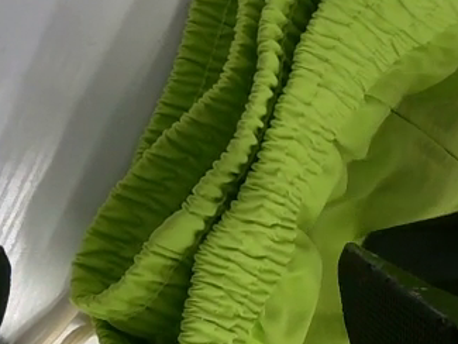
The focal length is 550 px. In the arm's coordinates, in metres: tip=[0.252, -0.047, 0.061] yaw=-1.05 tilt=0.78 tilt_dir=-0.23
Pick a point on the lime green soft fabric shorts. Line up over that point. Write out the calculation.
Lime green soft fabric shorts: pixel (362, 86)
Going straight down, the gripper lands at: (117, 212)
Gap right in the picture ≈ 0.068 m
Gap up in the picture ≈ 0.037 m
Picture right, in the arm's axes = (cos(yaw), sin(yaw)) = (cos(-1.05), sin(-1.05)) = (0.498, -0.867)
Picture up, in the arm's axes = (-sin(yaw), cos(yaw)) = (0.867, 0.498)
Move = gap right · picture right + gap up · picture up = 0.068 · (0.498, -0.867) + 0.037 · (0.867, 0.498) = (0.066, -0.041) m
Goal = tip + move = (0.252, -0.047) + (0.066, -0.041) = (0.318, -0.088) m
Length of the move = √(0.066² + (-0.041)²) = 0.078 m
Lined up to begin with (within 0.02 m)? 0.078 ≥ 0.02, so no
